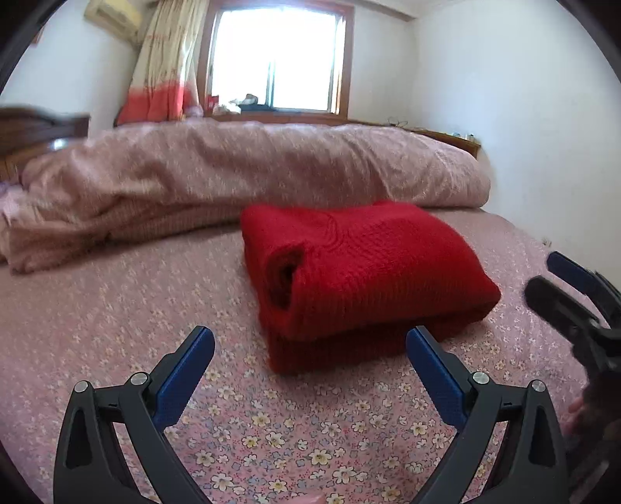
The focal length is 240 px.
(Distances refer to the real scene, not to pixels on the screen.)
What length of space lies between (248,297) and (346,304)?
14.2 cm

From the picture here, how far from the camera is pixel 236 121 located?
67.34 inches

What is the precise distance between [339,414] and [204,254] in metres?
0.247

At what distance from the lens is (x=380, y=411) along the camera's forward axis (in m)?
0.131

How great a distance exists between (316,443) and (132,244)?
1.171ft

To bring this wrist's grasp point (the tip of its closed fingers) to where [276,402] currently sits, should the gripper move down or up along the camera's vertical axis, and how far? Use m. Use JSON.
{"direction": "down", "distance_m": 0.060}

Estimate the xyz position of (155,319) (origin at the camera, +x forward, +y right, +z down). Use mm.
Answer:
(189, -149, 57)

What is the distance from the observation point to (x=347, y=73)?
1.959 m

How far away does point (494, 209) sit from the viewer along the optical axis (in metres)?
1.395

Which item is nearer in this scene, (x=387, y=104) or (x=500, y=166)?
(x=500, y=166)

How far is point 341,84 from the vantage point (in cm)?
201.9

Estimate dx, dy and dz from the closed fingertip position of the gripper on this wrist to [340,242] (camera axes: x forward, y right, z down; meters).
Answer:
(0.019, 0.019, -0.046)

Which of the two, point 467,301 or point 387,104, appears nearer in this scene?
point 467,301

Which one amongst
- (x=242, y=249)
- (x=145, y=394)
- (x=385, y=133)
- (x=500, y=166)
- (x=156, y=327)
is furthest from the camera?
(x=500, y=166)

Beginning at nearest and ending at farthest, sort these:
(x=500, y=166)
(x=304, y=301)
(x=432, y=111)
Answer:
(x=304, y=301) < (x=500, y=166) < (x=432, y=111)

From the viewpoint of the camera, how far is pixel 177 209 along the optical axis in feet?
0.984

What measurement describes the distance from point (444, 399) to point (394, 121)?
2591 mm

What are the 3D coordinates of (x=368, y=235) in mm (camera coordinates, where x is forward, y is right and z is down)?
(155, 38, -16)

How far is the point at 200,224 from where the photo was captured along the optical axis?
33.7 cm

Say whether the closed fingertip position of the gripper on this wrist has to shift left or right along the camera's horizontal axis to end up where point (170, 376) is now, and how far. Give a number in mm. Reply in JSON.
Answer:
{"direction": "left", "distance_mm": 51}

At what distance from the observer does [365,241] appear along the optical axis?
0.149m

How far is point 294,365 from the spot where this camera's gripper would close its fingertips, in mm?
45

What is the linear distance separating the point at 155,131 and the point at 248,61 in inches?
98.35

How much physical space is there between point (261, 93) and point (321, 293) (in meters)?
2.670

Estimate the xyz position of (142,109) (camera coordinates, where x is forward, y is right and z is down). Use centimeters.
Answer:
(144.0, -155.2, -139.0)

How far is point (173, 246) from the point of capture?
29.7cm
